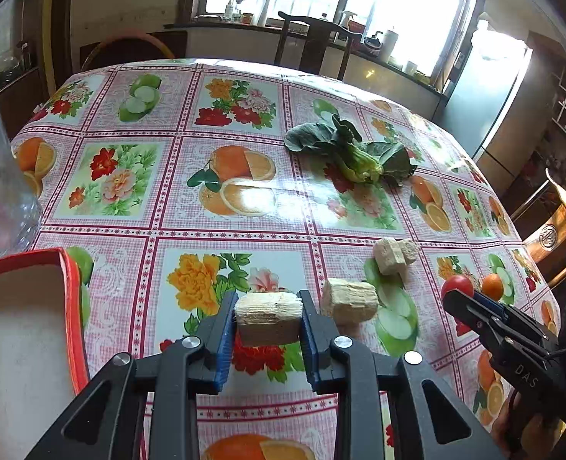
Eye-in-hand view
- What's the camera depth reading for the spot at <448, 142>?
A) 16 inches B) 8 inches C) 4 inches
- A
- What's the depth of the red tray at <73, 291> in this frame?
A) 2 inches B) 4 inches C) 1 inch
- B
- Where along the depth axis is the pale cut chunk at <268, 315>, counting from the camera?
A) 4 inches B) 3 inches C) 2 inches
- A
- Which one is less deep in the scene, the spot at <169, 356> or the spot at <114, 233>?
A) the spot at <114, 233> B) the spot at <169, 356>
- B
- Distance of the spot at <374, 226> from the lens?
A) 9 inches B) 4 inches C) 2 inches
- A
- Of the two, the spot at <100, 186> and the spot at <209, 383>, which one is farther back?
A) the spot at <100, 186> B) the spot at <209, 383>
- A
- Looking at this photo, what's the depth of the spot at <336, 275>?
A) 7 inches B) 5 inches
- A
- Give the 3D distance separating the pale cut chunk at <268, 315> and the red tray at <73, 291>.
A) 3 inches B) 12 inches C) 7 inches D) 4 inches
- D
